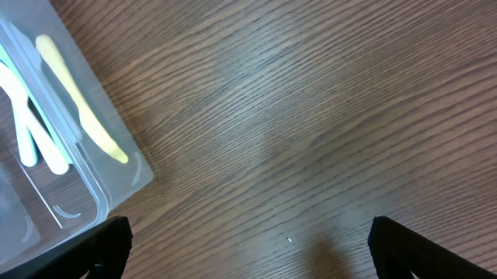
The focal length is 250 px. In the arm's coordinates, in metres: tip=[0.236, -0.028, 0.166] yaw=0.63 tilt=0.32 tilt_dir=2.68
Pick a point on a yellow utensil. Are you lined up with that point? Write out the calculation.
Yellow utensil: pixel (47, 49)
Where the gripper would land: (272, 147)
Error right in the picture ≈ -0.261 m
Error up in the picture ≈ 0.109 m
Picture right, in the arm's axes = (cos(yaw), sin(yaw)) = (cos(0.63), sin(0.63)) = (0.808, 0.589)
Picture up, in the arm's axes = (-sin(yaw), cos(yaw)) = (-0.589, 0.808)
Move = error right × picture right + error up × picture up = -0.261 × (0.808, 0.589) + 0.109 × (-0.589, 0.808) = (-0.275, -0.066) m
New position = tip + move = (0.236, -0.028) + (-0.275, -0.066) = (-0.039, -0.094) m
Length of the move = √((-0.275)² + (-0.066)²) = 0.283 m
Lined up (within 0.02 m)? 0.283 ≥ 0.02, so no
